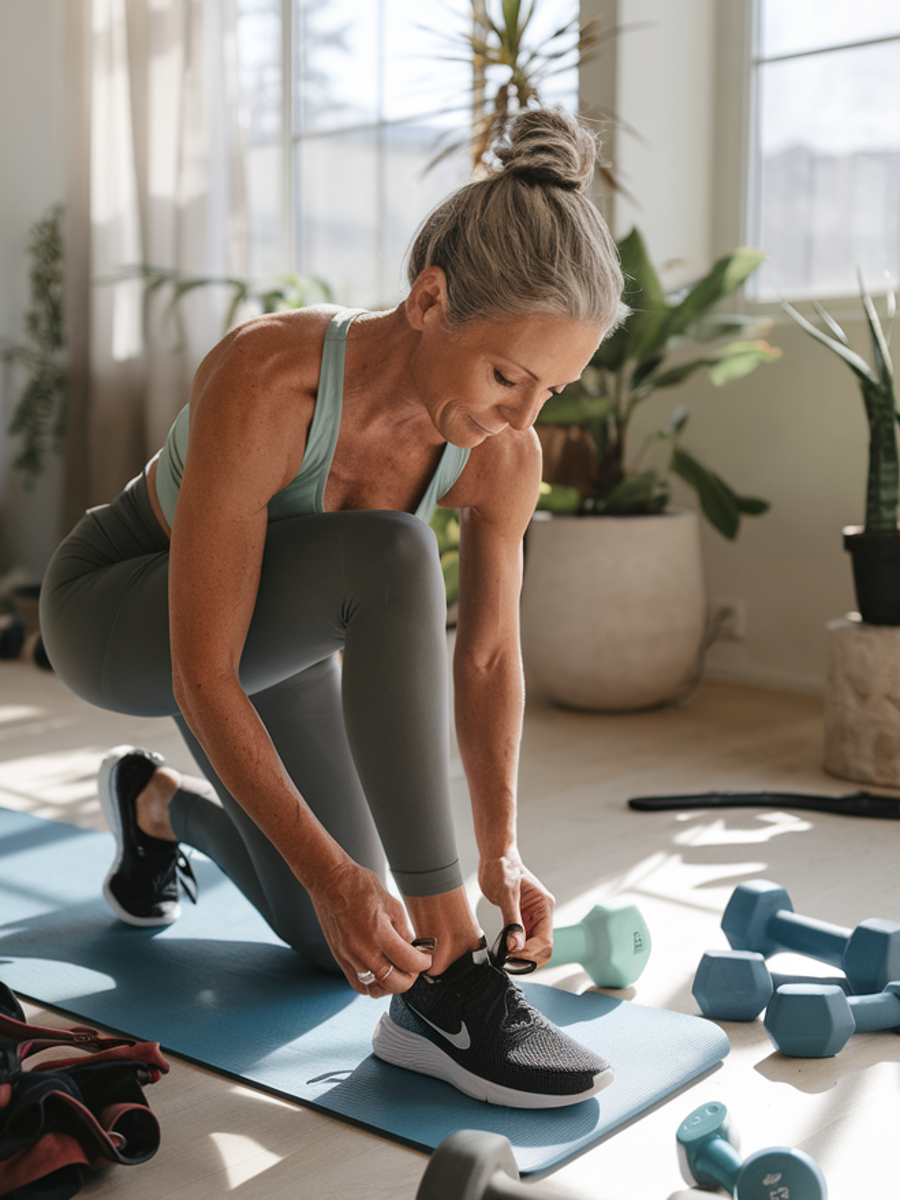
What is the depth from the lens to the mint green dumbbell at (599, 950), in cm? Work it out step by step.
Opposite edges: (552, 944), (651, 944)
Real size across the line of sight ≈ 10.3 cm
Size in pixels = 651 - 552 = 99 px
Focal length ≈ 1490 px
Depth = focal length · real size / size in pixels = 1490 · 10.3 / 99 = 155.0 cm
